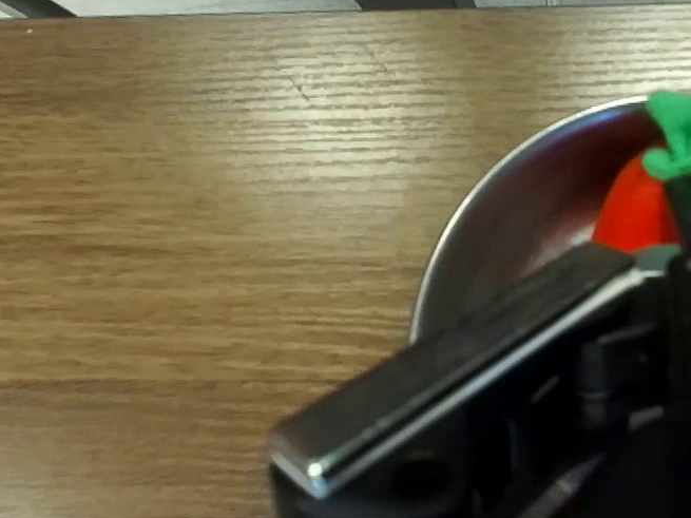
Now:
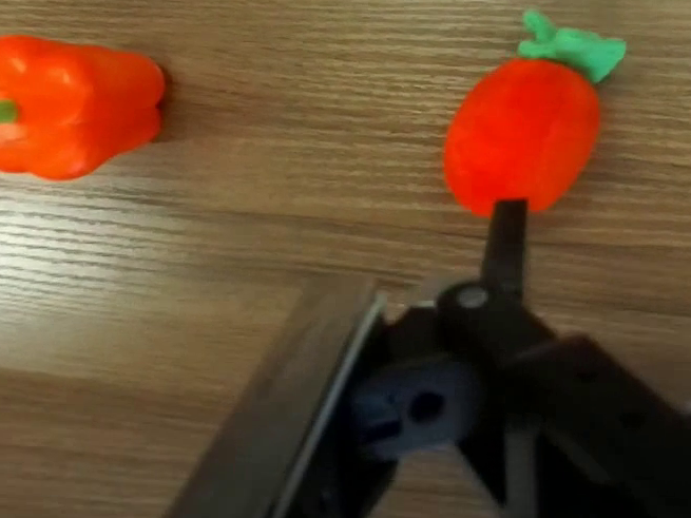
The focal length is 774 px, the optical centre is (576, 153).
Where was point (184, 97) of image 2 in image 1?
out of view
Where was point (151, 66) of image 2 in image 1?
out of view
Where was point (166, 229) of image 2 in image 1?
out of view
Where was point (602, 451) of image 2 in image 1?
on the gripper
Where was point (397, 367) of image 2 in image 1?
on the gripper
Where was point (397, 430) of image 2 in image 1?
on the gripper
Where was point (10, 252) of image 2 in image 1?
out of view
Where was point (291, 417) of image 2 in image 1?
on the gripper
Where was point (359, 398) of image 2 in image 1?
on the gripper
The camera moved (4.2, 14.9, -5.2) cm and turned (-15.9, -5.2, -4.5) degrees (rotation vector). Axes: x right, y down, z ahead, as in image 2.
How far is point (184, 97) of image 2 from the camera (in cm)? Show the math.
In image 1: out of view, so can't triangulate
Depth ≈ 30.0 cm
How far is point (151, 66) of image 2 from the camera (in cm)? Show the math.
In image 1: out of view, so can't triangulate
Depth ≈ 28.9 cm
